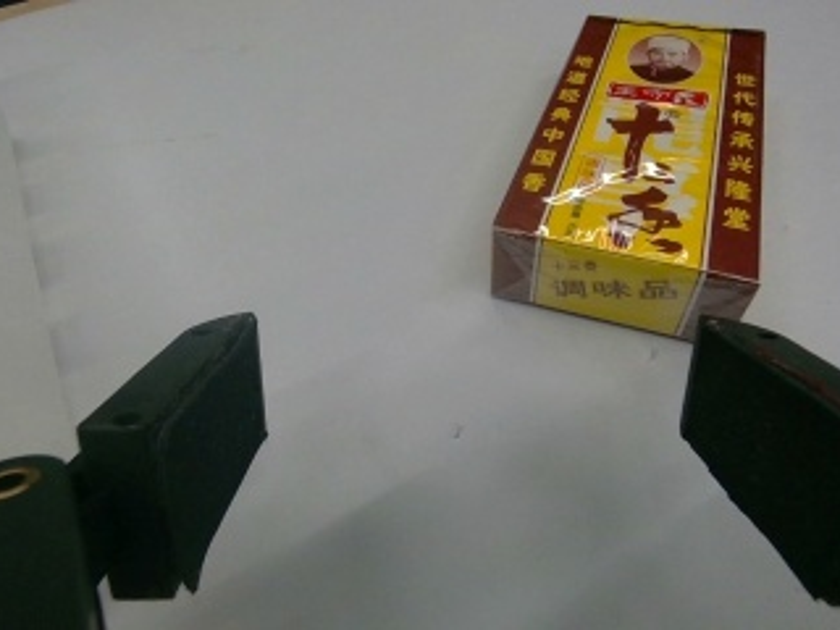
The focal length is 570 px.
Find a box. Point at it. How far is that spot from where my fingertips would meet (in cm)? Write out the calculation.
Where the fingertips would meet: at (466, 353), depth ≈ 11.4 cm
Box: at (628, 221), depth ≈ 13.2 cm
Ahead = object depth - fingertip depth = 13.2 - 11.4 = 1.8 cm
Right of the fingertips ≈ 3.9 cm
Down from the fingertips ≈ -2.9 cm
Distance = √(ahead² + right² + down²) = √(1.8² + 3.9² + (-2.9)²) = 5.2 cm
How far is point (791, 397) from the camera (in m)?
0.072
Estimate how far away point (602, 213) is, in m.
0.134
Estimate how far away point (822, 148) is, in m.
0.182
